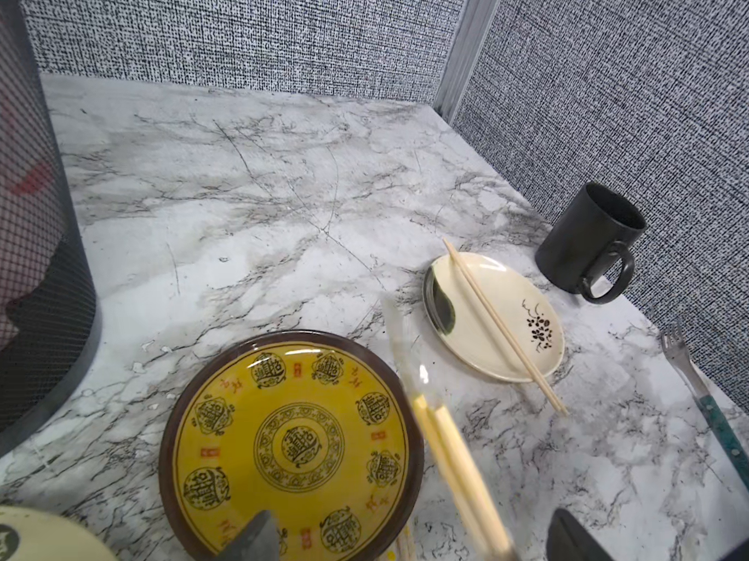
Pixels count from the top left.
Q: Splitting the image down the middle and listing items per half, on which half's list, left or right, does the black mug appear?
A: Right
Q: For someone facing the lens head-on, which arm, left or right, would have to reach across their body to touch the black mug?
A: Right
